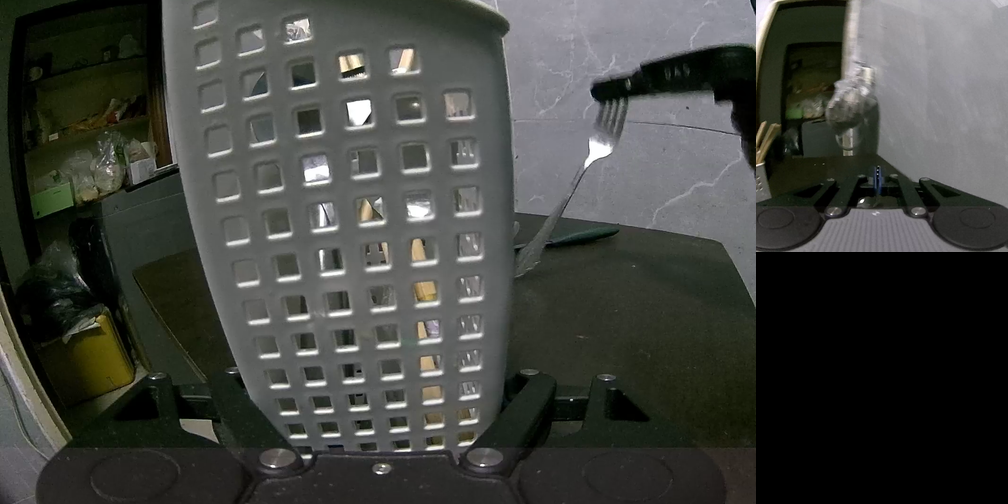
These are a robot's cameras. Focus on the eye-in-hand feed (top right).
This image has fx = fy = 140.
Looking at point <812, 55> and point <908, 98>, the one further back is point <812, 55>.
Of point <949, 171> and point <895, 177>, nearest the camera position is point <895, 177>.
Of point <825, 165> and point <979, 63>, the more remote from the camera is point <825, 165>.
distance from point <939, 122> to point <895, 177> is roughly 28.5 cm
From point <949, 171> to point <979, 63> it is 25.0 cm.
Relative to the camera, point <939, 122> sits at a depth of 34.2 cm.
